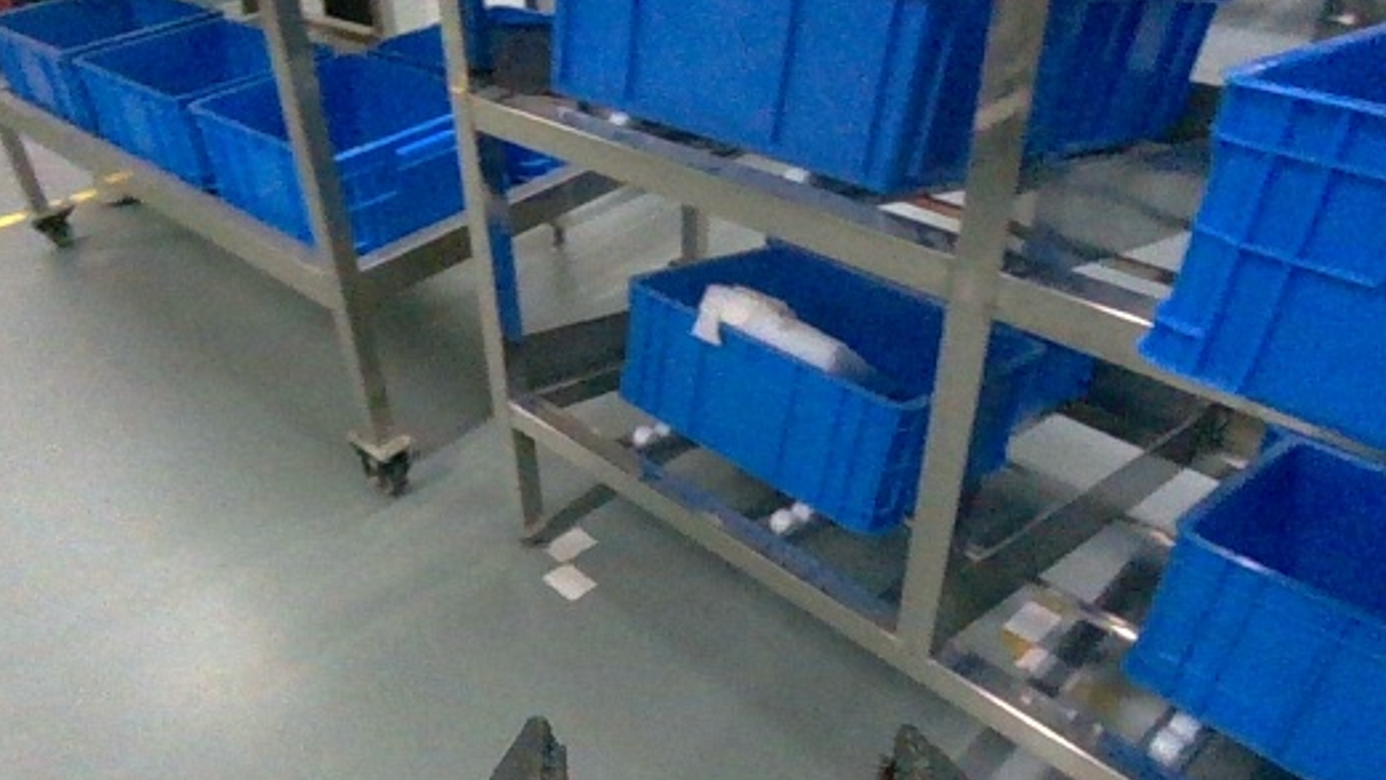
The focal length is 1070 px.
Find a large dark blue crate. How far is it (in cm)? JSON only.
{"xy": [1296, 310], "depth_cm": 55.8}
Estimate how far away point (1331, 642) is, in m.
0.855
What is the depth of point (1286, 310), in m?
0.562
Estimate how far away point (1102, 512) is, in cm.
128.8
